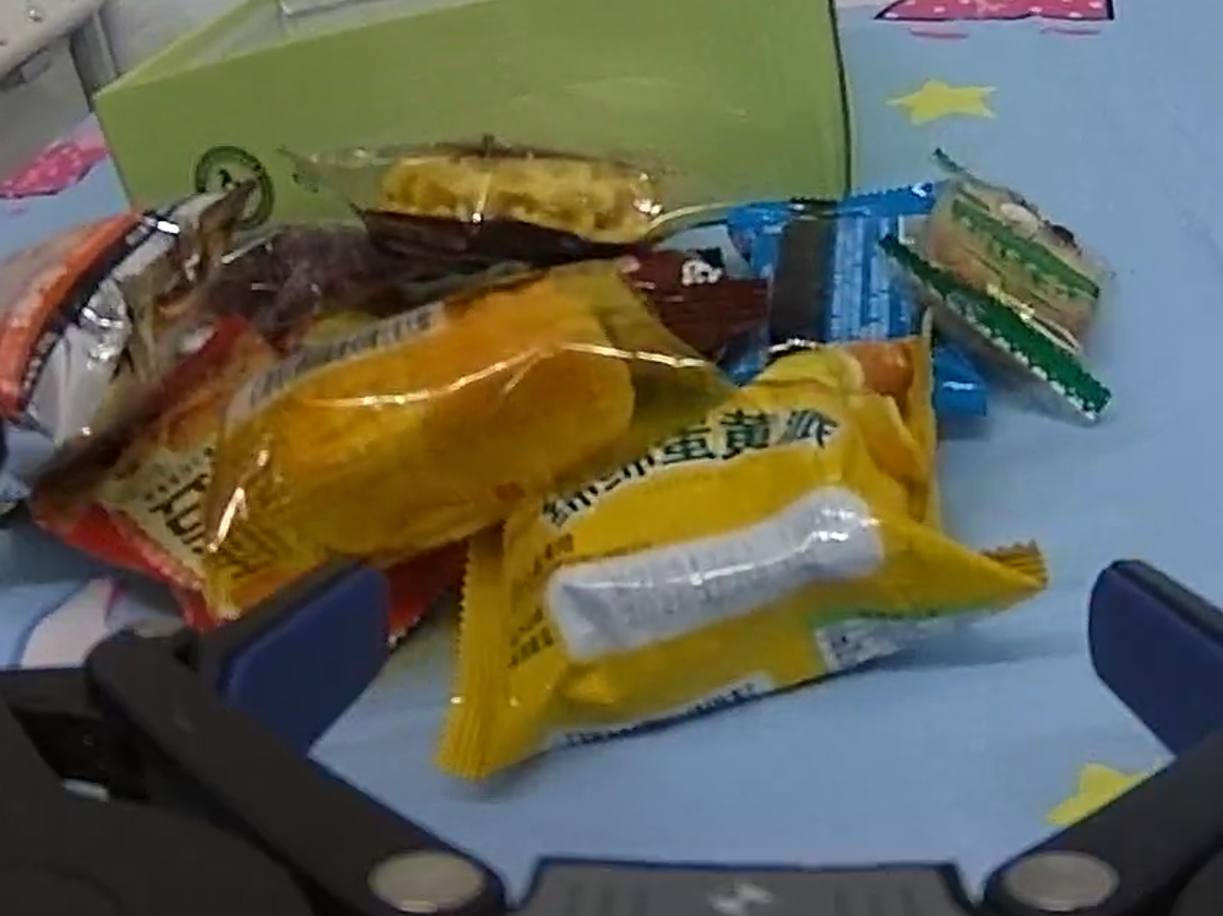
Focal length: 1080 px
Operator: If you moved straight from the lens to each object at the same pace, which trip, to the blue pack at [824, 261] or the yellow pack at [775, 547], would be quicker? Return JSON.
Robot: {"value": "the yellow pack"}
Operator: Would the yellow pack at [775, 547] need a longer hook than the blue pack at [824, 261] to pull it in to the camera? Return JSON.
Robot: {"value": "no"}
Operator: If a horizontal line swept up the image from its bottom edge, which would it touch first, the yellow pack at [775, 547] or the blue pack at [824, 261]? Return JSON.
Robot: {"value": "the yellow pack"}
